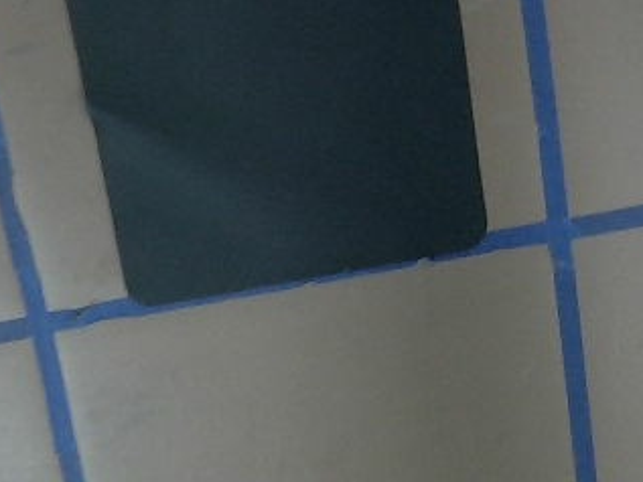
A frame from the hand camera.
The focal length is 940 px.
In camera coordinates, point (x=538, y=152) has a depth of 42 centimeters.
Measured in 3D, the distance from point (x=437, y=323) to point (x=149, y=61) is 17 centimeters.
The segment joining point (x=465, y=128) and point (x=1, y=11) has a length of 21 centimeters.
